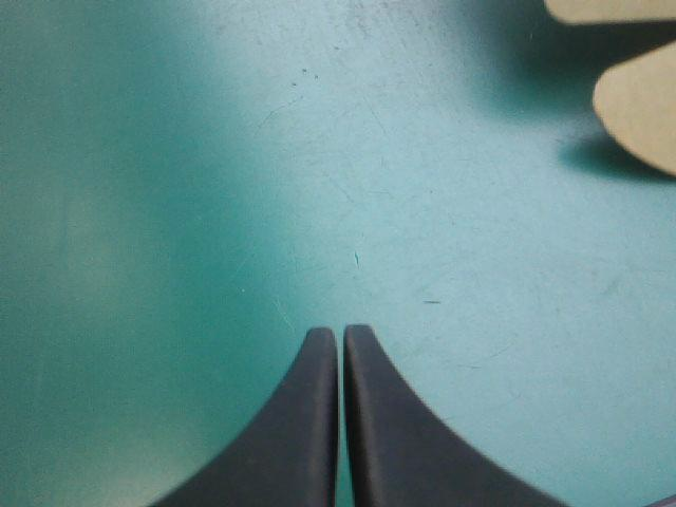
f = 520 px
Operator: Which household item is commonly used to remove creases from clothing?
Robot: An iron
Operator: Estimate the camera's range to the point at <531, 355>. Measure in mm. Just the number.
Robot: 275
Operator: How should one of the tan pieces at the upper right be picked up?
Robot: Gently, by its edge
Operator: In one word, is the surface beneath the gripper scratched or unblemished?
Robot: Scratched
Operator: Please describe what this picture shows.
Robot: Two dark gripper fingers extend over a teal-green surface, with two tan pieces with rounded ends partly visible at the upper right.
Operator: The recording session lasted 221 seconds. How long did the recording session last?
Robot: 221 seconds
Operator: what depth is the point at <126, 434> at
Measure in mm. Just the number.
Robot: 277
